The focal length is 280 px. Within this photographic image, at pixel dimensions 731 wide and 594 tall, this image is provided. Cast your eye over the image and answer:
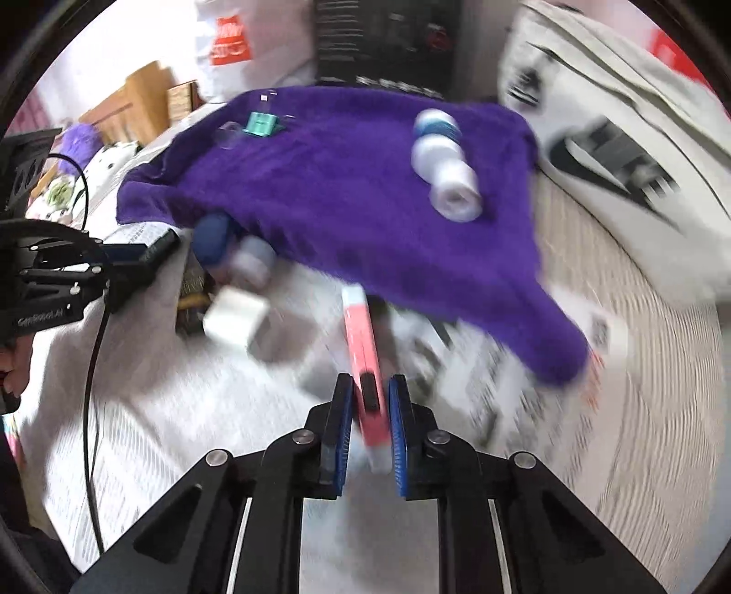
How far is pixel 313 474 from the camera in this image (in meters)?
0.07

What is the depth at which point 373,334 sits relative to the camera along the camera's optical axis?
0.465 ft

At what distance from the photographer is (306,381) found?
0.13 m

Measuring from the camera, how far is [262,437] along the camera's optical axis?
0.12 meters

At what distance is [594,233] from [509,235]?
0.444ft

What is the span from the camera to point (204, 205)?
0.14 m

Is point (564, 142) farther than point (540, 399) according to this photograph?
Yes

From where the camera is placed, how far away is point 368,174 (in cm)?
19.7

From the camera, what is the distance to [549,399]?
0.391 feet

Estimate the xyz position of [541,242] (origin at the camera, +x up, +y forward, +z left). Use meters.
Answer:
(0.050, 0.174, -0.125)

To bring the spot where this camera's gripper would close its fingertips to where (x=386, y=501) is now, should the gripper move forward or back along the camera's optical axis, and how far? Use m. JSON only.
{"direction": "back", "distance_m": 0.028}

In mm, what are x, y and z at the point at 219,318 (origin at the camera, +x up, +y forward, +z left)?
(-4, 118, 72)

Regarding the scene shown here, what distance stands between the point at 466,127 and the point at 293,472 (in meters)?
0.29

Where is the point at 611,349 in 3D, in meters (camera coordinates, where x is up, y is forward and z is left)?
(-0.024, 0.123, -0.146)

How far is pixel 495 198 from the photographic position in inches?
7.21

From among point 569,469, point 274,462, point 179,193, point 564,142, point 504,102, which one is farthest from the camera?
point 504,102

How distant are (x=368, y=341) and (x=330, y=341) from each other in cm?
2.5

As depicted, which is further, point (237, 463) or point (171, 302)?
point (171, 302)

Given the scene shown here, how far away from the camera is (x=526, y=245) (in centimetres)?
12.2

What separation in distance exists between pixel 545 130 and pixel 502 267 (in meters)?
0.18

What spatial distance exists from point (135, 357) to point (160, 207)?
0.12 m

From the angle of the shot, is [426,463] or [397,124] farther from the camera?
[397,124]

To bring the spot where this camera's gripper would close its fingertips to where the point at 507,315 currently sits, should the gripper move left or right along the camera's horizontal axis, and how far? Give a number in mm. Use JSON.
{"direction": "right", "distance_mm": 61}

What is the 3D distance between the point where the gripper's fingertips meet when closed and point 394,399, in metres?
0.03

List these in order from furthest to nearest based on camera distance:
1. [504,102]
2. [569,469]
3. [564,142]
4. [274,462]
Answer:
[504,102]
[564,142]
[569,469]
[274,462]

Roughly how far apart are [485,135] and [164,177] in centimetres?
31.2

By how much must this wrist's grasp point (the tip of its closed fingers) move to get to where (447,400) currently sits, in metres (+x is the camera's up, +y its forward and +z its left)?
(-0.006, -0.005, -0.035)
